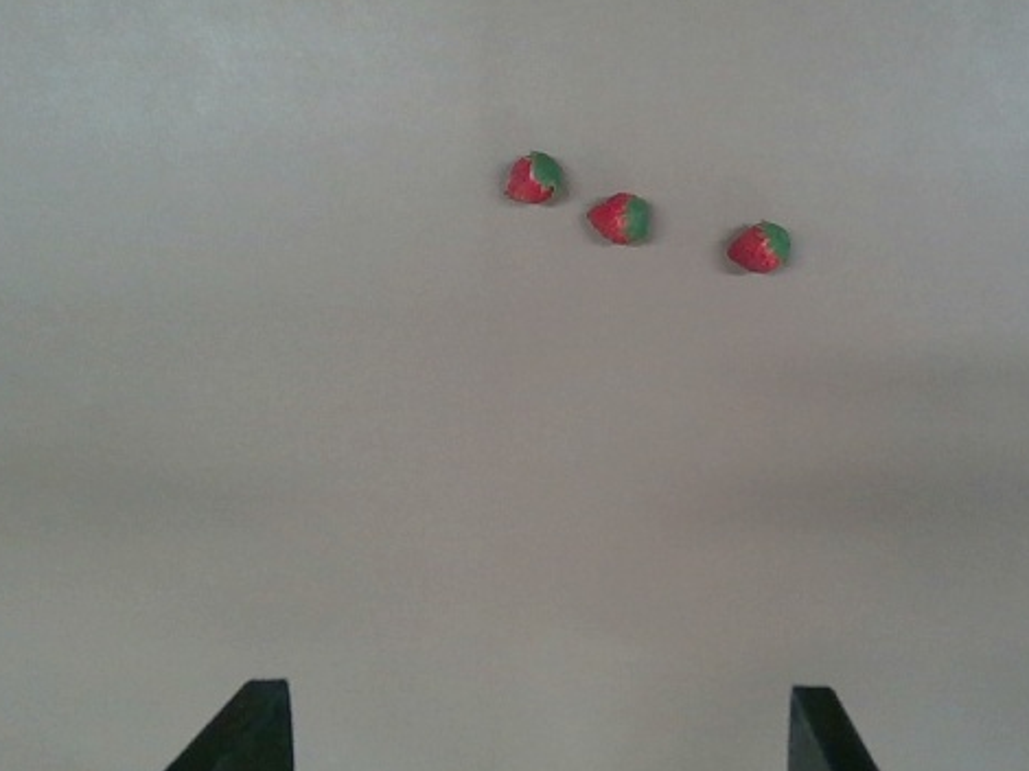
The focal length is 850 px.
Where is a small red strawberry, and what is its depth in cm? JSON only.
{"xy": [762, 248], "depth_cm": 53.6}
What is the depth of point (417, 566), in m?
0.619
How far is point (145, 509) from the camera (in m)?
0.604
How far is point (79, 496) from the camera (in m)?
0.600
